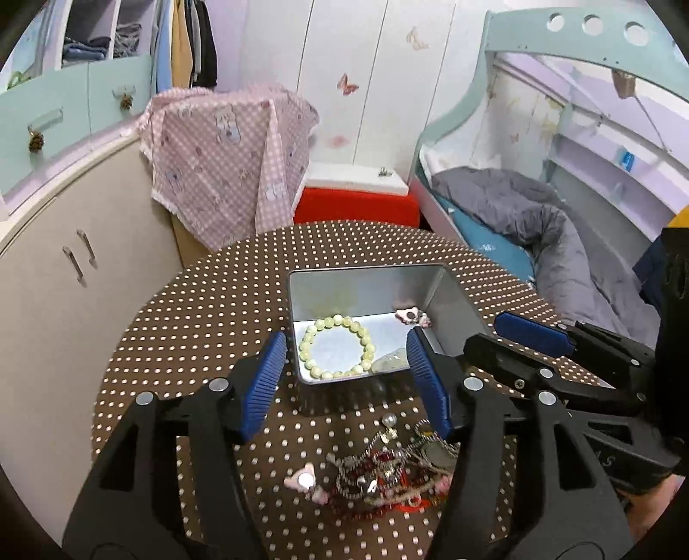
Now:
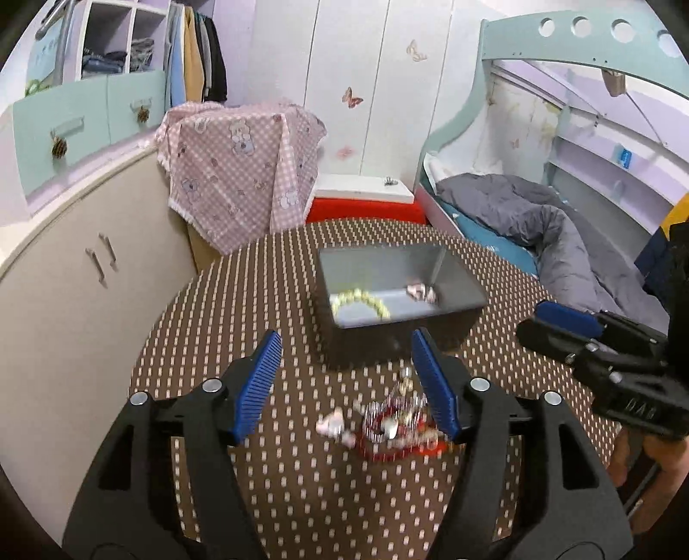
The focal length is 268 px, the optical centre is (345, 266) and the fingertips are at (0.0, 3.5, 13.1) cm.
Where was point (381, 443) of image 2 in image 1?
[357, 501]
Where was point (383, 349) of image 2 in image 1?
[365, 391]
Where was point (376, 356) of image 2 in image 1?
[356, 399]
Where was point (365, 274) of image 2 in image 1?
[348, 297]
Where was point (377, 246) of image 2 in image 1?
[364, 260]
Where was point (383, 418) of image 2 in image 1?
[360, 474]
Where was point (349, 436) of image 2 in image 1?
[321, 494]
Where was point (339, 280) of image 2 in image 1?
[317, 303]
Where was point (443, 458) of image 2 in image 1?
[426, 513]
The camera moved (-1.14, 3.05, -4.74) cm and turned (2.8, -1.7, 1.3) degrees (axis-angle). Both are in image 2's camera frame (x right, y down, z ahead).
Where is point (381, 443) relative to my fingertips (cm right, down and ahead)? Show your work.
Same point in image 1: (357, 501)
Lens distortion: too large to triangulate
Depth ≈ 16.8 cm
Right of the camera ≈ 2.7 cm
Down from the camera ≈ 13.3 cm
From the fingertips = (right, down, depth) - fingertips = (2.7, 13.3, 16.8) - (0.0, 3.5, 13.1) = (2.7, 9.8, 3.7) cm
Would closing now pinch that exact spot? no
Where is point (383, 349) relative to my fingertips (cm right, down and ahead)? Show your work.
Same point in image 1: (365, 391)
Lens distortion: too large to triangulate
Depth ≈ 20.9 cm
Right of the camera ≈ 3.1 cm
Down from the camera ≈ 6.7 cm
From the fingertips = (right, down, depth) - fingertips = (3.1, 6.7, 20.9) - (0.0, 3.5, 13.1) = (3.1, 3.2, 7.8) cm
Would closing now pinch that exact spot? no
